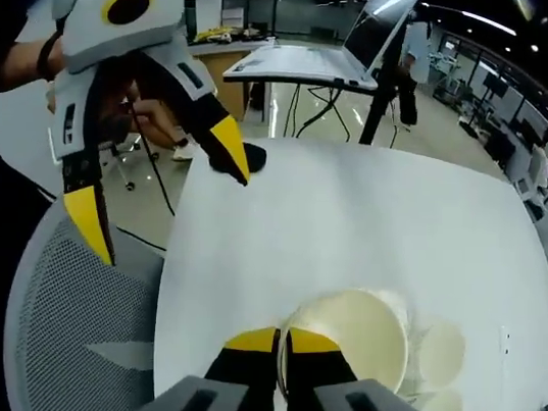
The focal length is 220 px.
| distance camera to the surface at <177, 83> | 11.1 cm. |
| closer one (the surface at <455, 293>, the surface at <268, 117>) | The surface at <455, 293>. |
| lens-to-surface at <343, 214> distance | 31.9 cm. |
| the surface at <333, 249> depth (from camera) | 28.2 cm. |
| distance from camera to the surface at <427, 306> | 22.8 cm. |
